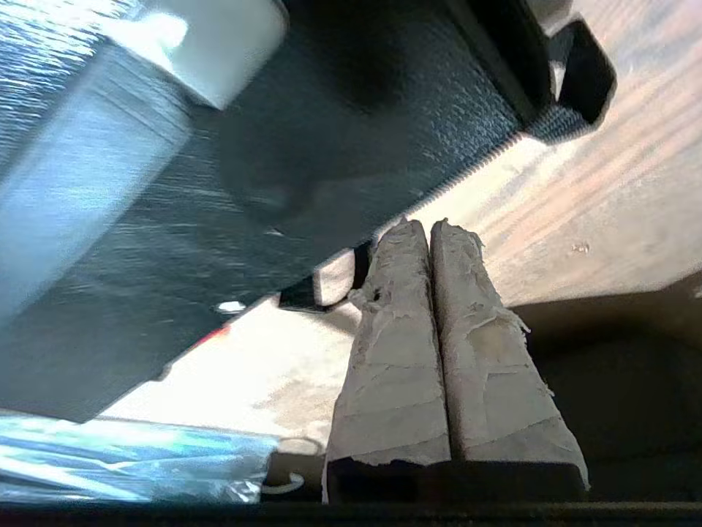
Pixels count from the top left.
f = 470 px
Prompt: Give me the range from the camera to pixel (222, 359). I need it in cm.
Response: ~51.3 cm.

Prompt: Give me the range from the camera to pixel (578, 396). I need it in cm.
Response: ~46.9 cm.

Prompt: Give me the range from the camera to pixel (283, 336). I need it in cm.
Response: ~48.9 cm.

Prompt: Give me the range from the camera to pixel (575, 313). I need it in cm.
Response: ~51.7 cm.

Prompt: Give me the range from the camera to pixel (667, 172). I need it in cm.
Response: ~36.6 cm.

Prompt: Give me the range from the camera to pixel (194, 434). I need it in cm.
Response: ~64.5 cm.

